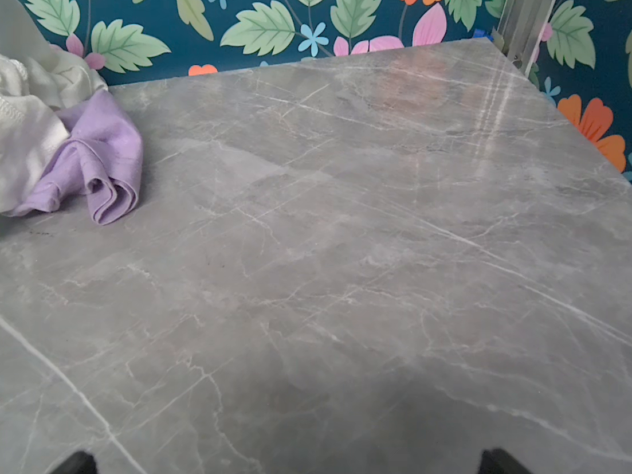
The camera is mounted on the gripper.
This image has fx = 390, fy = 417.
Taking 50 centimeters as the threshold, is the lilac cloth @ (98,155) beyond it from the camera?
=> no
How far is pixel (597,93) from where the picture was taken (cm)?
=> 37.7 centimeters
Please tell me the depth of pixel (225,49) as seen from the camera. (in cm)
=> 41.6 centimeters
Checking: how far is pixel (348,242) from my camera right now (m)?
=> 0.245 meters
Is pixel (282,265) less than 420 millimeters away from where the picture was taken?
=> yes
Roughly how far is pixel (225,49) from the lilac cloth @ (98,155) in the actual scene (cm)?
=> 21.8 centimeters
